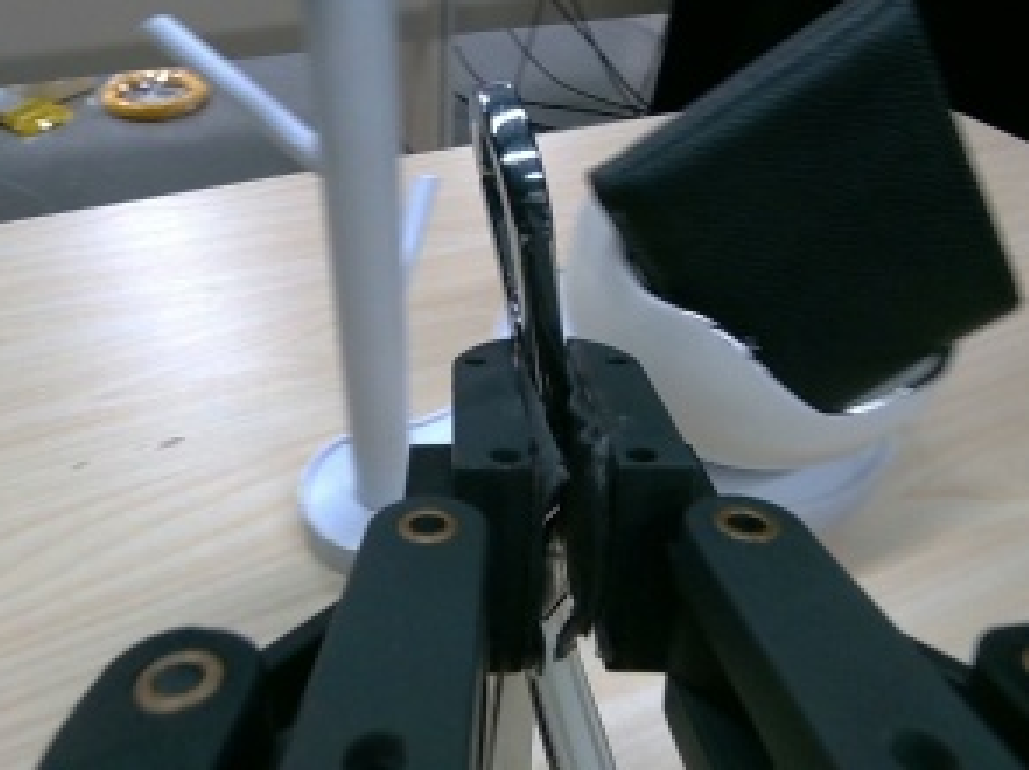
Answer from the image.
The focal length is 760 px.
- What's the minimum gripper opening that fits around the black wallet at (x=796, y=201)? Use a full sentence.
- The real width of the black wallet at (x=796, y=201) is roughly 91 mm.
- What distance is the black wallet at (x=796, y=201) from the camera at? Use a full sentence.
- Seen from the camera, the black wallet at (x=796, y=201) lies at a depth of 222 mm.
